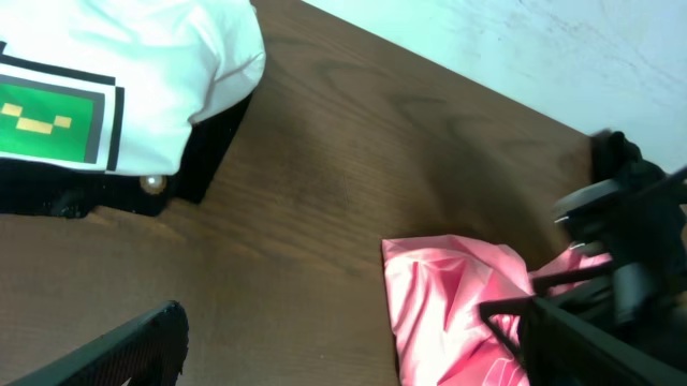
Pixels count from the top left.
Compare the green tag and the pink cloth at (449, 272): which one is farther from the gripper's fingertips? The pink cloth
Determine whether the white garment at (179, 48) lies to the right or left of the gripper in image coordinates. Left
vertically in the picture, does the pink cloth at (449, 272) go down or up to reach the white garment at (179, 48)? Up
